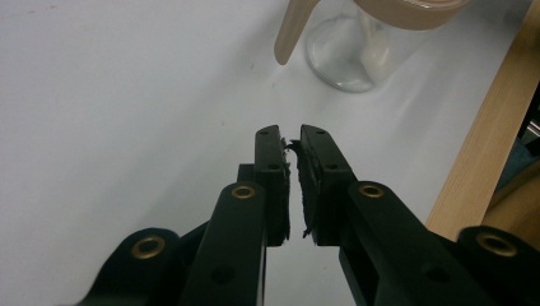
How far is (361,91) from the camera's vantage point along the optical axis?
0.748 feet

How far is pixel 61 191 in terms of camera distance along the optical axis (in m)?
0.169

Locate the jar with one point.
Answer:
[355, 43]

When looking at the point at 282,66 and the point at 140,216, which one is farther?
the point at 282,66

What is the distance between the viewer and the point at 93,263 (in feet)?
0.527

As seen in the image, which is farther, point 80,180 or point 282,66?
point 282,66

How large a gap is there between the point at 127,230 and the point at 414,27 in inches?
7.79

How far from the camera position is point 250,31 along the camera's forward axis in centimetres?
22.8

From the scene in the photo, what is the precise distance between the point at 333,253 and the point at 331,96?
0.119 meters

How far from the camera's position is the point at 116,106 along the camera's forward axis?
0.625 ft

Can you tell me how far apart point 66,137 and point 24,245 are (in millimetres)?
67

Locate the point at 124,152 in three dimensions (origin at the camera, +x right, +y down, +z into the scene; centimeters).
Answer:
(-9.7, -0.1, 18.2)

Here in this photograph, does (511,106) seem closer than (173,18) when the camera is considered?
No

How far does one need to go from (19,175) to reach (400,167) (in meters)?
0.259

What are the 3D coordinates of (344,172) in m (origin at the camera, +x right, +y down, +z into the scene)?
(0.022, 0.006, 0.081)

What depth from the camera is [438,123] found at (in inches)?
9.14

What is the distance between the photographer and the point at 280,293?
0.566 feet

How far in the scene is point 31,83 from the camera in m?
0.186
